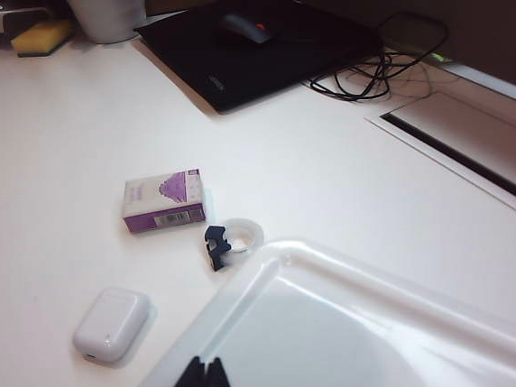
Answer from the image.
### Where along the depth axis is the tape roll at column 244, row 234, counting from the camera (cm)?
Approx. 35.9 cm

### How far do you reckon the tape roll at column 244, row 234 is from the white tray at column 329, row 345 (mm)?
Approx. 120 mm

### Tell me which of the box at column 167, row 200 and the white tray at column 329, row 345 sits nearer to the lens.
The white tray

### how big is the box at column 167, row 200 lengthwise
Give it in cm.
Approx. 7.2 cm

